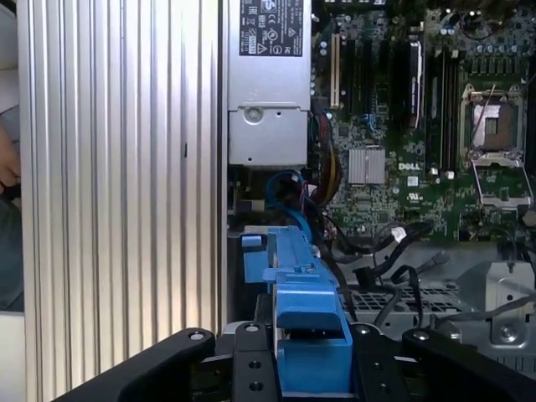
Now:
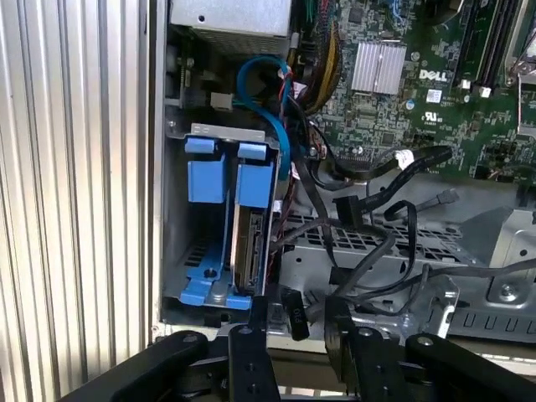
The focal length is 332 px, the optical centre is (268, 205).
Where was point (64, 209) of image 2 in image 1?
[117, 303]
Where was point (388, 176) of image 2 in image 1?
[388, 248]
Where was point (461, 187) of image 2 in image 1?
[449, 249]
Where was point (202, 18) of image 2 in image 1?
[250, 159]
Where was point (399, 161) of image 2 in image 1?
[395, 236]
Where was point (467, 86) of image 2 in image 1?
[436, 172]
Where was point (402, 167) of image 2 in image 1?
[398, 241]
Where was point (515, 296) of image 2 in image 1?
[514, 337]
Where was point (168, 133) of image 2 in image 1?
[228, 235]
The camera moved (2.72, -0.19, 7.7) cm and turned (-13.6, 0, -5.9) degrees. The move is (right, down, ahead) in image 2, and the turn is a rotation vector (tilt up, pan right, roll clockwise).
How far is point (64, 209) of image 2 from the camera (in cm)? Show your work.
Same point in image 1: (117, 303)
Lens distortion: small
Without the rotation = (117, 303) rotated by (13.6, 0, 5.9) degrees = (117, 206)
Shift in x = 117 − 64 = 53 px
Pixels from centre = 117 − 268 = -151 px
Depth = (focal length × move right − pixels from centre × move ahead) / shift = (332 × 2.72 − (-151) × 7.7) / 53 = (903.04 − (-1162.7)) / 53 = 2065.74 / 53 = 39.0 cm
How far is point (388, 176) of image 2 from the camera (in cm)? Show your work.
Same point in image 1: (388, 248)
Lens distortion: small
Without the rotation = (388, 248) rotated by (13.6, 0, 5.9) degrees = (386, 181)
Shift in y = 181 − 176 = 5 px, too small to triangulate
Estimated depth ≈ 34.7 cm
